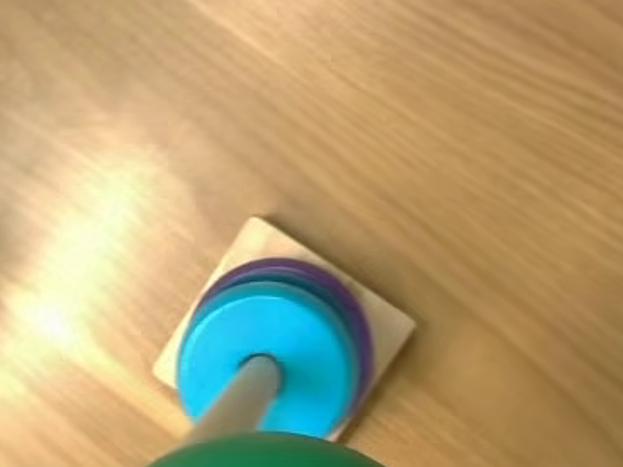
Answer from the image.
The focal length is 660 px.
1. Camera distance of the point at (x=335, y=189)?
Roughly 30.0 centimetres
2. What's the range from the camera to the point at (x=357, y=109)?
Roughly 30.0 centimetres
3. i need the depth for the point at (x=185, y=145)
Roughly 30.4 centimetres
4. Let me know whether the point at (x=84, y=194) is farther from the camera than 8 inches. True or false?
True
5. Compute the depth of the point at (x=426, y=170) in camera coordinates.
Roughly 29.8 centimetres
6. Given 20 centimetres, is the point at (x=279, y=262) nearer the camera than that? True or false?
False
